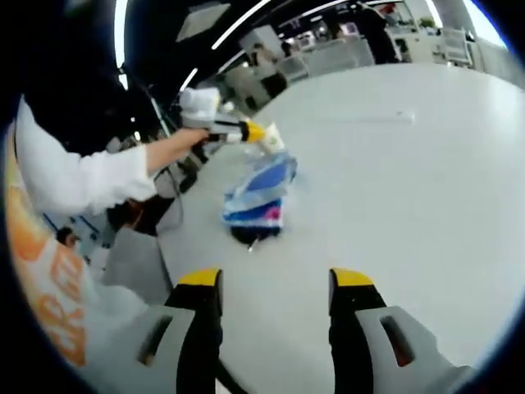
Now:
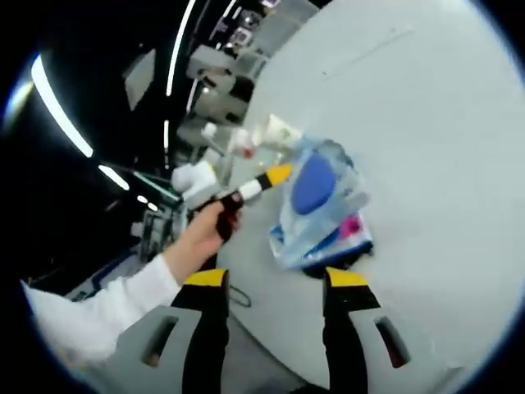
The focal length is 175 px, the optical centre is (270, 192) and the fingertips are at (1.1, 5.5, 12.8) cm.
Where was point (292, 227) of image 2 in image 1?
[239, 196]
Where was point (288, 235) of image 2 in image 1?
[235, 198]
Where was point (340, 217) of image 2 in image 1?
[268, 197]
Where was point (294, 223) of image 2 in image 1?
[241, 194]
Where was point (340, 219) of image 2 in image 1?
[267, 198]
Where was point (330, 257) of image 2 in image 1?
[253, 226]
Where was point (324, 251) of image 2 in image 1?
[250, 221]
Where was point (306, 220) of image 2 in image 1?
[249, 193]
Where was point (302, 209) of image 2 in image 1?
[251, 188]
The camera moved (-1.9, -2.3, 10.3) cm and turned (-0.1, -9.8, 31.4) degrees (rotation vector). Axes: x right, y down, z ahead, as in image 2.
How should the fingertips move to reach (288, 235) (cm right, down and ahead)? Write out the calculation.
Match in image 1: (235, 198)
Lens distortion: small
Corrected for the turn = (235, 198) rotated by (0.1, 9.8, -31.4) degrees = (272, 207)
Shift in y = 207 − 235 = -28 px
Pixels from centre = 207 − 192 = 15 px
Depth = (focal length × move down − pixels from centre × move ahead) / shift = (175 × (-2.3) − 15 × 10.3) / (-28) = (-402.5 − 154.5) / (-28) = -557 / (-28) = 19.9 cm
Right of the camera = (x − centre x) × depth / focal length = (288 − 270) × 19.9 / 175 = 2.0 cm
Down from the camera = (y − centre y) × depth / focal length = (235 − 192) × 19.9 / 175 = 4.9 cm
From the fingertips = (right, down, depth) − fingertips = (2.0, 4.9, 19.9) − (1.1, 5.5, 12.8) = (0.9, -0.6, 7.1) cm
Would closing now pinch that exact spot? no
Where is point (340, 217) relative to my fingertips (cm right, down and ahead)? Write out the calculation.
Match in image 1: (268, 197)
Lens distortion: too large to triangulate
Estimated depth ≈ 13.5 cm
Right of the camera ≈ 5.8 cm
Down from the camera ≈ 2.0 cm
From the fingertips = (right, down, depth) − fingertips = (5.8, 2.0, 13.5) − (1.1, 5.5, 12.8) = (4.7, -3.5, 0.7) cm
Would closing now pinch that exact spot? no
